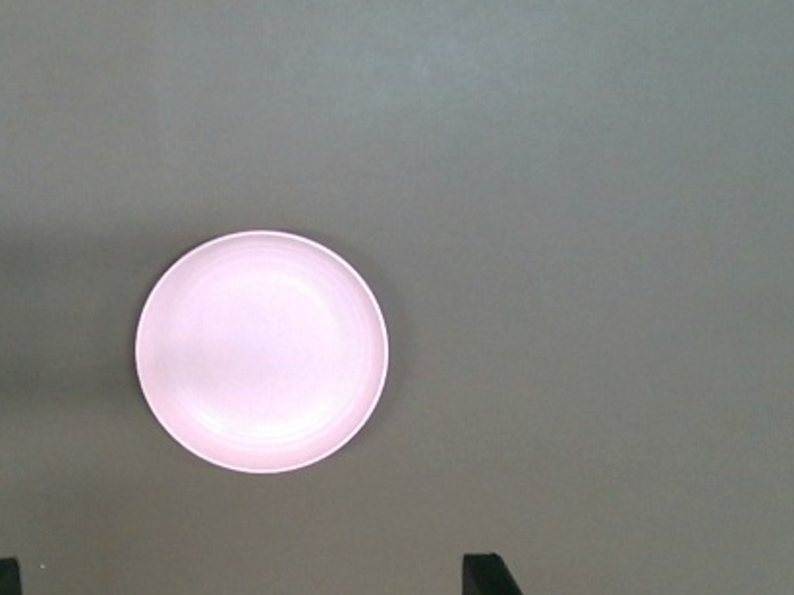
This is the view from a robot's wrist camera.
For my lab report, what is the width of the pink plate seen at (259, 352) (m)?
0.20 m or so.
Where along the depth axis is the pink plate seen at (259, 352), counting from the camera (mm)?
The pink plate seen at (259, 352) sits about 601 mm away.
